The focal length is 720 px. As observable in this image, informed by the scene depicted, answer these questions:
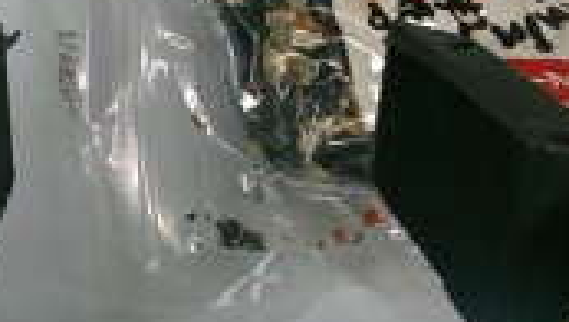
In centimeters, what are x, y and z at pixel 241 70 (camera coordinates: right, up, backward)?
(-1.1, 2.1, -16.8)

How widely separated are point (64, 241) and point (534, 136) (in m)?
0.10

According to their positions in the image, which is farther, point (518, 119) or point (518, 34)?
point (518, 34)

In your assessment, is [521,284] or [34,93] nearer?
[521,284]

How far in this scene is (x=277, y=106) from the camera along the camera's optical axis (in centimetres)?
16.6

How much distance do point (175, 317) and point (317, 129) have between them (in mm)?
52

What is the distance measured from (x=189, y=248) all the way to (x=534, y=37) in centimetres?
10.7

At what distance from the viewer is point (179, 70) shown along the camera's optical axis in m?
0.16

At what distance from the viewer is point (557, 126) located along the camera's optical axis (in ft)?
0.28

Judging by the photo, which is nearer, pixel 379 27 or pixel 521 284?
pixel 521 284

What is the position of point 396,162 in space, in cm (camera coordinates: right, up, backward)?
(1.5, 0.0, -10.4)

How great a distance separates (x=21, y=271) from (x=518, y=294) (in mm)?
97

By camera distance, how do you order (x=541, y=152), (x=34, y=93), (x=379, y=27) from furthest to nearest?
(x=379, y=27) > (x=34, y=93) > (x=541, y=152)

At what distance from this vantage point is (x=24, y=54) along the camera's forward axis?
16.3 centimetres

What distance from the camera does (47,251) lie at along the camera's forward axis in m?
0.14

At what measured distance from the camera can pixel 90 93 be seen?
0.16 meters

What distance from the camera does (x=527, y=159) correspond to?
0.267 feet

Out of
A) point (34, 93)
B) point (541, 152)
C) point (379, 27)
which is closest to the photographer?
point (541, 152)

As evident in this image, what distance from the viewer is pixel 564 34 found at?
0.653ft

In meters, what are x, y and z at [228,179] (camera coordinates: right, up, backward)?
(-0.013, -0.004, -0.156)

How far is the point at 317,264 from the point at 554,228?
80mm

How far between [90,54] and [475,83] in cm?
9.7

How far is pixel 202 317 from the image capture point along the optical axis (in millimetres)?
149
